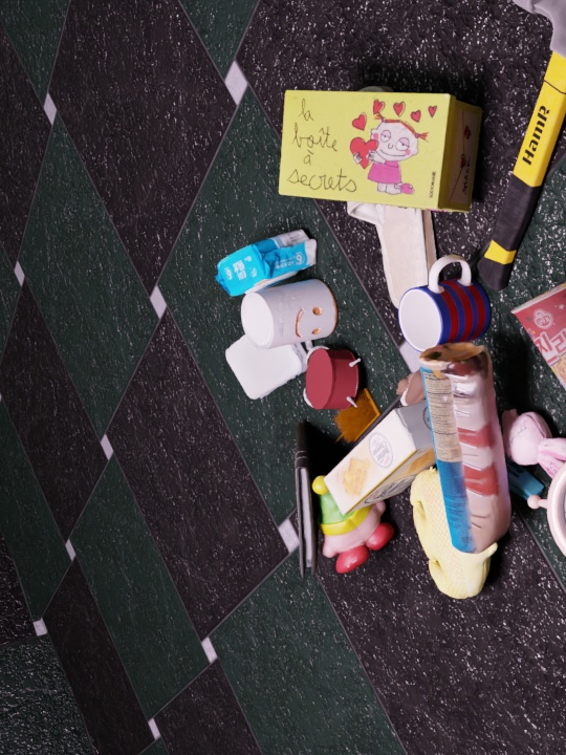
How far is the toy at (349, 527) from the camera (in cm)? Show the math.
Opposite edges: (317, 476), (344, 573)
True size ≈ 13.7 cm
Size in pixels = sqrt((344 - 317)^2 + (573 - 476)^2) = 101 px
Focal length ≈ 960 px
Distance from the camera = focal length * true size / size in pixels = 960 * 13.7 / 101 = 130.2 cm
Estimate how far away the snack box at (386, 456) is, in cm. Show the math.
Opposite edges: (328, 490), (425, 404)
True size ≈ 16.1 cm
Size in pixels = sqrt((425 - 328)^2 + (490 - 404)^2) = 130 px
Distance from the camera = focal length * true size / size in pixels = 960 * 16.1 / 130 = 118.9 cm
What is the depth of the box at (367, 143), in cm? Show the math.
Opposite edges: (281, 141), (477, 155)
True size ≈ 21.7 cm
Size in pixels = sqrt((477 - 281)^2 + (155 - 141)^2) = 196 px
Distance from the camera = focal length * true size / size in pixels = 960 * 21.7 / 196 = 106.3 cm
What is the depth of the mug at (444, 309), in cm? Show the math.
Opposite edges: (445, 255), (445, 344)
True size ≈ 10.0 cm
Size in pixels = 344 - 255 = 89 px
Distance from the camera = focal length * true size / size in pixels = 960 * 10.0 / 89 = 107.9 cm
